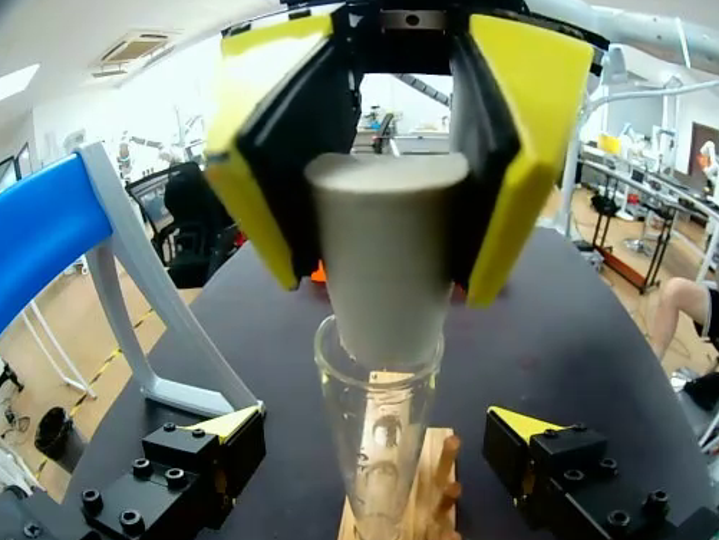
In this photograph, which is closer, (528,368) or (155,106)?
(528,368)

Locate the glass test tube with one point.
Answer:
(378, 437)

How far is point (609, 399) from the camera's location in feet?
0.717

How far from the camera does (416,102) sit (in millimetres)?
4354

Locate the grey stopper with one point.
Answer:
(383, 250)

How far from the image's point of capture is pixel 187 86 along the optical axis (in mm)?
2956

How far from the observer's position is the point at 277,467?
0.703 ft

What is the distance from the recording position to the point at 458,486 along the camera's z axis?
0.132m

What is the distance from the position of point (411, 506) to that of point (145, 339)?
6.402 ft

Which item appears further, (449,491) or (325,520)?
(325,520)

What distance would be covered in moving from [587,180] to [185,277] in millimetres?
5183

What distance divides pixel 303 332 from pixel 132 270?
23.1 cm

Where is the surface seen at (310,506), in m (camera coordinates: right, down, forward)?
(-0.041, 0.181, 0.182)

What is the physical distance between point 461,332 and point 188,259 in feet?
3.768

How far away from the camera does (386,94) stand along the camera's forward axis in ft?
14.193

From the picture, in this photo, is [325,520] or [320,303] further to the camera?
[320,303]

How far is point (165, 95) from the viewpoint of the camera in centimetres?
263.0

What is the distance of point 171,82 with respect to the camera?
2819 millimetres

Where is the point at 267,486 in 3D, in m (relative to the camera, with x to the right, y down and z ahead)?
(-0.079, 0.176, 0.198)
